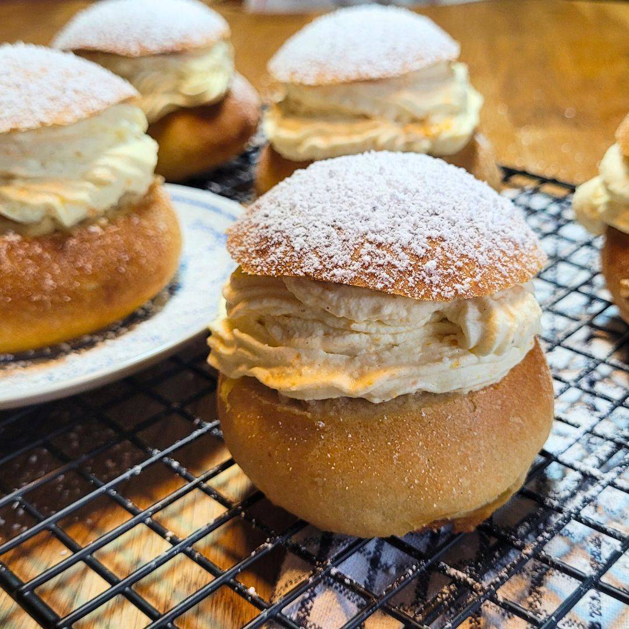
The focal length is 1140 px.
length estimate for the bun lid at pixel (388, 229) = 7.8 cm.
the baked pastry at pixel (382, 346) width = 8.6 cm.
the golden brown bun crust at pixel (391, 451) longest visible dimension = 8.1 cm.
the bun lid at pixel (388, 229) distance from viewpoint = 29.2 cm.
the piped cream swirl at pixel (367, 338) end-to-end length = 8.4 cm.
